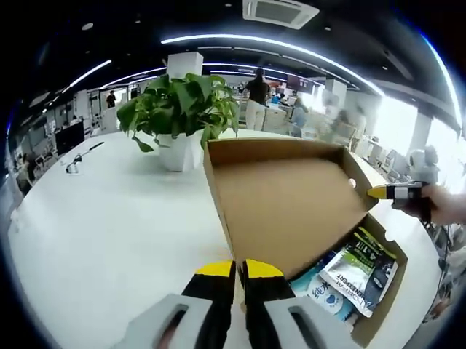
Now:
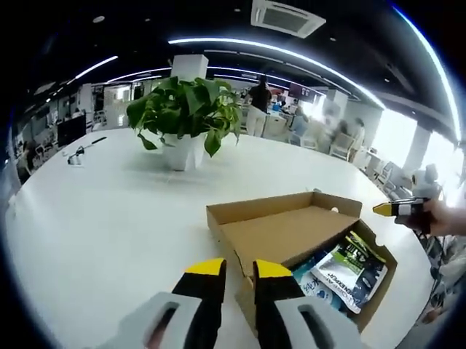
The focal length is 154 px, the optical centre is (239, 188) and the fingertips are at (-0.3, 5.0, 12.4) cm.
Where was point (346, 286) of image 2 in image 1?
[357, 288]
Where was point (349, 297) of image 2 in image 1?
[360, 299]
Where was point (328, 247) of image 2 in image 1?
[337, 246]
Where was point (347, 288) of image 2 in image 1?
[358, 290]
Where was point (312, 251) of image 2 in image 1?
[321, 252]
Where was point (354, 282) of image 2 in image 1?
[365, 283]
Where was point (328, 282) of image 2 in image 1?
[338, 285]
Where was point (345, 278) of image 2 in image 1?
[356, 279]
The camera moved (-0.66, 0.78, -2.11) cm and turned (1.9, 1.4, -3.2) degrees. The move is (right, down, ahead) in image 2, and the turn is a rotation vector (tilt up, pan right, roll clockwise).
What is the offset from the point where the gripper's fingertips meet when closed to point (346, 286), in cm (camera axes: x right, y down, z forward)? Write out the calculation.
Same point in image 1: (357, 288)
Lens distortion: too large to triangulate
Depth ≈ 15.8 cm
Right of the camera ≈ 16.5 cm
Down from the camera ≈ 15.1 cm
Offset = (right, down, depth) - fingertips = (16.5, 15.1, 15.8) - (-0.3, 5.0, 12.4) = (16.8, 10.1, 3.4) cm
If I closed now, would that point be between the fingertips? no
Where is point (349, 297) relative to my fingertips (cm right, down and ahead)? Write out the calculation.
Same point in image 1: (360, 299)
Lens distortion: too large to triangulate
Depth ≈ 14.1 cm
Right of the camera ≈ 16.4 cm
Down from the camera ≈ 16.2 cm
Offset = (right, down, depth) - fingertips = (16.4, 16.2, 14.1) - (-0.3, 5.0, 12.4) = (16.7, 11.2, 1.7) cm
If I closed now, would that point be between the fingertips? no
